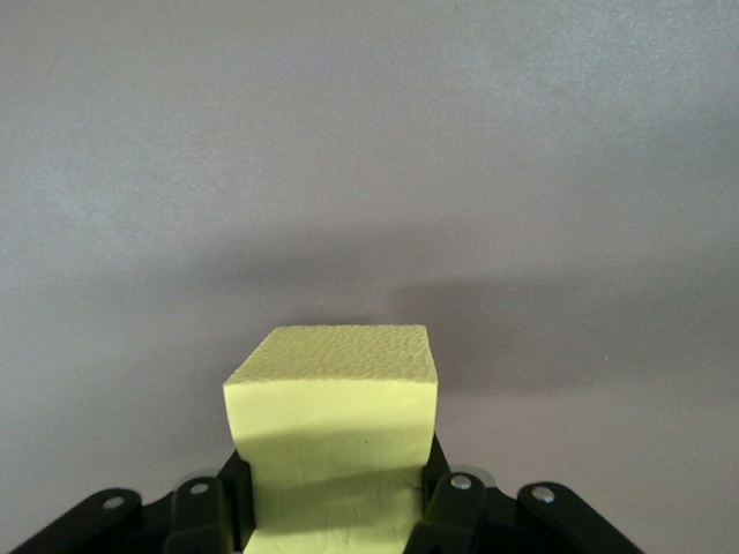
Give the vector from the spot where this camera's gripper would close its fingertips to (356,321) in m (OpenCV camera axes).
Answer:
(0.002, -0.036, 0.083)

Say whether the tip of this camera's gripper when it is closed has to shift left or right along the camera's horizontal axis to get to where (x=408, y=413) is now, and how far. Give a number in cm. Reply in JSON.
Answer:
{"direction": "right", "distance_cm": 2.0}

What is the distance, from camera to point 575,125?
0.206m

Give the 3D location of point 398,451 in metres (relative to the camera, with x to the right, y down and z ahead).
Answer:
(0.007, 0.046, 0.118)

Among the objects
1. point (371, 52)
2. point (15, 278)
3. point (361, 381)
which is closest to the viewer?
point (361, 381)

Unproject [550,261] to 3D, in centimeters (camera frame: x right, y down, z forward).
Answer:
(8.9, -0.9, 22.4)

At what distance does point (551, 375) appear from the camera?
0.239 metres

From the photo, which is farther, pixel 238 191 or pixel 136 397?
pixel 136 397

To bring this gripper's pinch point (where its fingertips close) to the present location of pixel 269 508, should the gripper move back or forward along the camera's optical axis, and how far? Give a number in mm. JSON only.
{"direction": "back", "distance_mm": 39}

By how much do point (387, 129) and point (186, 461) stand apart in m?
0.238

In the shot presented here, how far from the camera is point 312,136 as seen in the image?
22.4cm

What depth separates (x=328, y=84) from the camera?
8.53 inches

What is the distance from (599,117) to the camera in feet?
0.670

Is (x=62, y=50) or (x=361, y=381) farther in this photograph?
(x=62, y=50)

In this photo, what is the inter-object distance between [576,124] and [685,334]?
120 millimetres

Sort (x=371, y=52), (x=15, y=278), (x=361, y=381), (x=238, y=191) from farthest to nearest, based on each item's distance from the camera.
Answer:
1. (x=15, y=278)
2. (x=238, y=191)
3. (x=371, y=52)
4. (x=361, y=381)

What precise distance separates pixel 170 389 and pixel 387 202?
0.576 feet

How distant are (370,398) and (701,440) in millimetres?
223

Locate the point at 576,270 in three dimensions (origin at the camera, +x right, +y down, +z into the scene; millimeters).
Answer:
(103, -4, 223)

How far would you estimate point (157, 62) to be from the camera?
225mm

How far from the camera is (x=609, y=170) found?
0.209m

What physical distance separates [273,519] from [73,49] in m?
0.249

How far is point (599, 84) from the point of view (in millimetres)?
201

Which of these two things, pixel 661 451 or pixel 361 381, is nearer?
pixel 361 381

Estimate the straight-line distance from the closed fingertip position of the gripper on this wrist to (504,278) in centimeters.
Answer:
11.9

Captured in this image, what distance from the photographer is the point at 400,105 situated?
215mm

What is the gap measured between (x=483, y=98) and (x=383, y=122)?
4.8 centimetres
